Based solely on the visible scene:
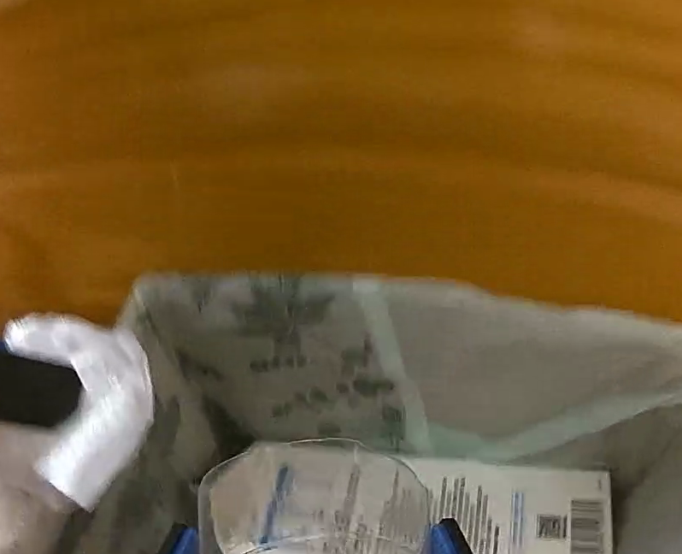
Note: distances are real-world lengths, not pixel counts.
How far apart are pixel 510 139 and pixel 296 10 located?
6.7 centimetres

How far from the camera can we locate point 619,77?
0.386ft

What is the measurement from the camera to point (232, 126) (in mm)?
160

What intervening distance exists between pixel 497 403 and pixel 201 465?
0.163m

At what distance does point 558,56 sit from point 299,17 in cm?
6.6

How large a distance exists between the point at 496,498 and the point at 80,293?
237 millimetres

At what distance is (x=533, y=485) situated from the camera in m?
0.236

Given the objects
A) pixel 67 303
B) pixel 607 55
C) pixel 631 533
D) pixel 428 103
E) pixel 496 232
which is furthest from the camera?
pixel 67 303

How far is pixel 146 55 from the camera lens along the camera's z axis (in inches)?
5.67

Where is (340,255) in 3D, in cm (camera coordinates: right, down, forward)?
(0.0, -0.8, 19.2)

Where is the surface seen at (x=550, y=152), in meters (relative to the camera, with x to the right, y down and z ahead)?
(0.059, -0.038, 0.141)

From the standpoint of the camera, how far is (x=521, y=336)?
186 mm

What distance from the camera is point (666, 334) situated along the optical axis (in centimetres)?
15.9

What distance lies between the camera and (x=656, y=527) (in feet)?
0.576

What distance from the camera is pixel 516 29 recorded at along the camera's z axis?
0.386 feet

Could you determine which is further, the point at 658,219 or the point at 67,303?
the point at 67,303

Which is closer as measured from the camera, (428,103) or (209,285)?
(428,103)
